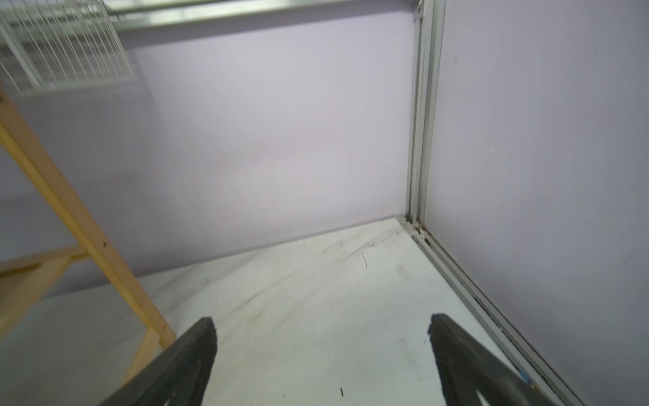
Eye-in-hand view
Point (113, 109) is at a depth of 13.9 in.
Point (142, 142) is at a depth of 15.0 in.
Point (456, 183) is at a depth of 15.3 in.
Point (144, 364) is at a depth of 10.6 in.
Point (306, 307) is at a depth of 13.9 in.
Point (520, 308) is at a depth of 11.8 in.
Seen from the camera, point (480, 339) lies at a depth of 11.2 in.
